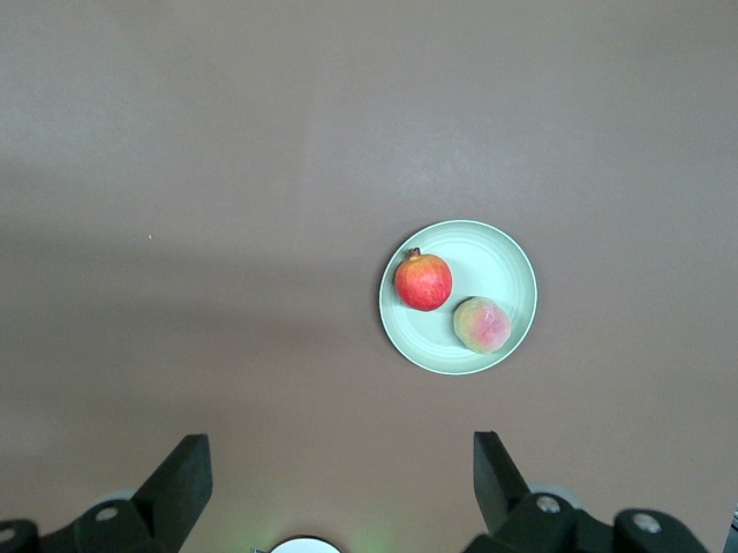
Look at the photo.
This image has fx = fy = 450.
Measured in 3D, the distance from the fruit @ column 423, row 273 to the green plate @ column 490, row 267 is one hundred twenty-seven millimetres.
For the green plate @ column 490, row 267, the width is two hundred twenty-six millimetres.
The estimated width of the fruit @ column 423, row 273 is seventy-four millimetres.
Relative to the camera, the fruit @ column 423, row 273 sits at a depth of five hundred seventy-five millimetres.
